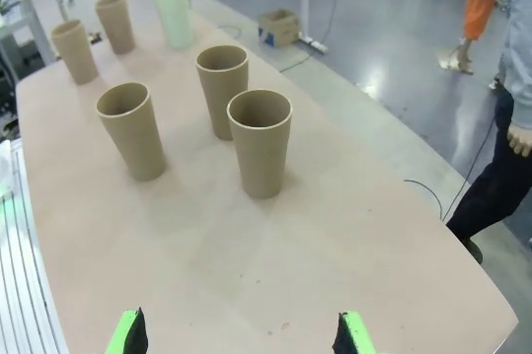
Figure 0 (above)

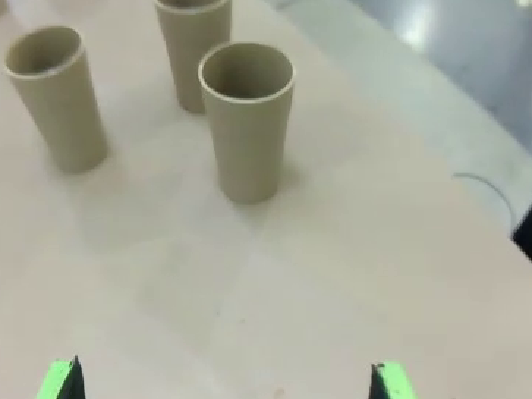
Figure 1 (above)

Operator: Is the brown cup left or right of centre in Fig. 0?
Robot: left
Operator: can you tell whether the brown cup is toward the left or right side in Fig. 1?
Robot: left
